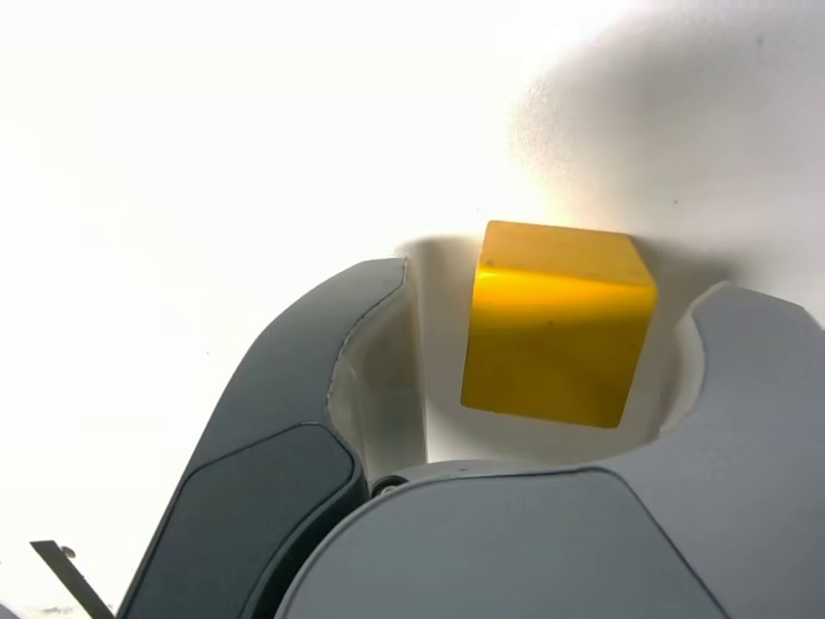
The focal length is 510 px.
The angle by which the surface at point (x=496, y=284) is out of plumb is 84°.
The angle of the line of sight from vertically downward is 29°.
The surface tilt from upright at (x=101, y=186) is 90°.
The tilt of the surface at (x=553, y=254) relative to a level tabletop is 90°.
